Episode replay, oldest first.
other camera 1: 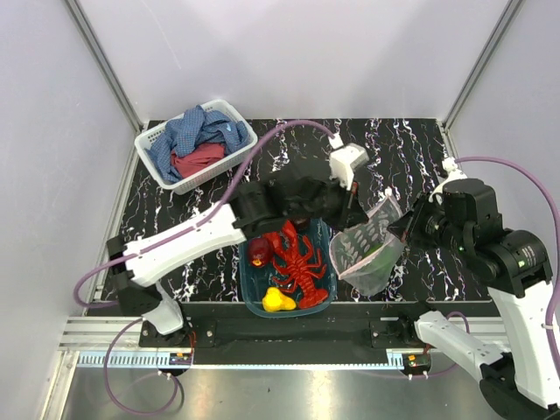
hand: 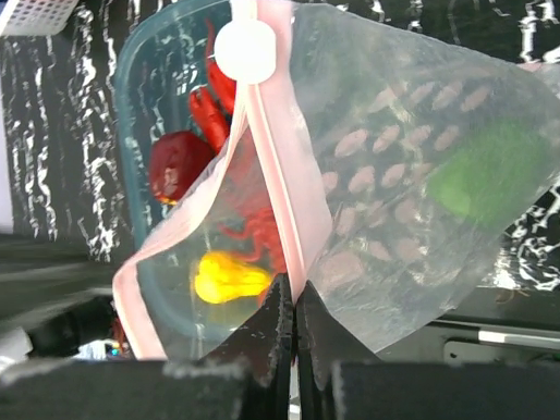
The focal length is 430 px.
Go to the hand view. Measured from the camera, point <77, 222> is 70.2 centimetres away.
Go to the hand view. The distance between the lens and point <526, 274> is 38.1 centimetres.
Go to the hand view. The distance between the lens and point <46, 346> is 55.0 centimetres.
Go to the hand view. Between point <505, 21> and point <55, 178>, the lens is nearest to point <505, 21>.
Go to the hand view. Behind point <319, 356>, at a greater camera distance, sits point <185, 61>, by 48.8 centimetres.
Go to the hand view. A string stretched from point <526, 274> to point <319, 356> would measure 37.6 centimetres.
